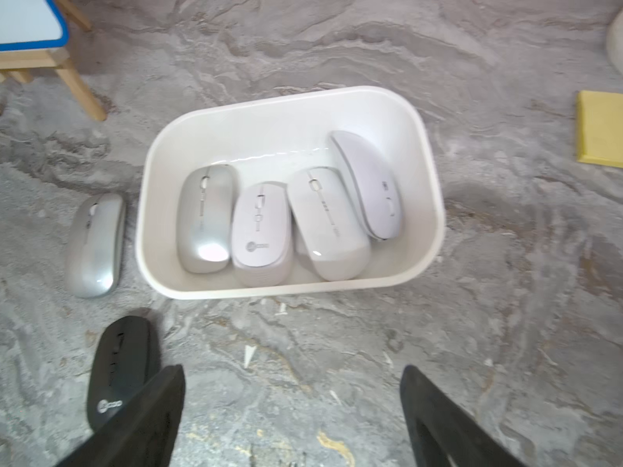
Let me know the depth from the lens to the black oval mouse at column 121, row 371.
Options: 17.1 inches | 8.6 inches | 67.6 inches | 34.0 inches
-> 8.6 inches
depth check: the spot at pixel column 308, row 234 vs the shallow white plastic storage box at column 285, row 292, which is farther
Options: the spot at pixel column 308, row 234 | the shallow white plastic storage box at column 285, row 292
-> the spot at pixel column 308, row 234
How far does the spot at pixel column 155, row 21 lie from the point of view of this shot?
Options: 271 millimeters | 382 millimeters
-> 382 millimeters
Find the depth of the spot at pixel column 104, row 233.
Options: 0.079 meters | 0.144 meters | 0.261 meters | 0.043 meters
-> 0.261 meters
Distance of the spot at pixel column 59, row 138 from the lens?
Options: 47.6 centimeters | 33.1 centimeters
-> 33.1 centimeters
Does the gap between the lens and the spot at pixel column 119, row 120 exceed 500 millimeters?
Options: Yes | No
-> No
